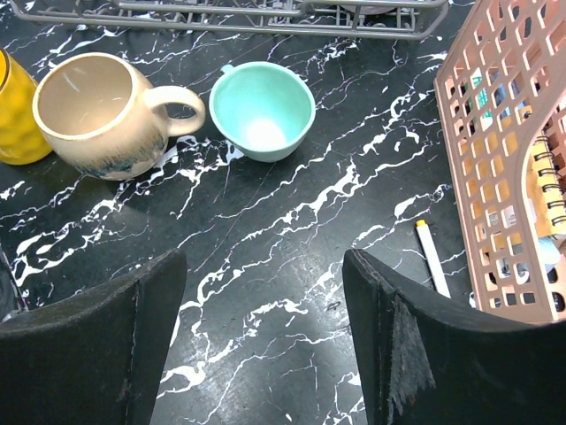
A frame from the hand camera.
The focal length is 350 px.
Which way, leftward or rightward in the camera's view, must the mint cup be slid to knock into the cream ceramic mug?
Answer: leftward
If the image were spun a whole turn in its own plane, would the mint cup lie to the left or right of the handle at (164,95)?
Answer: right
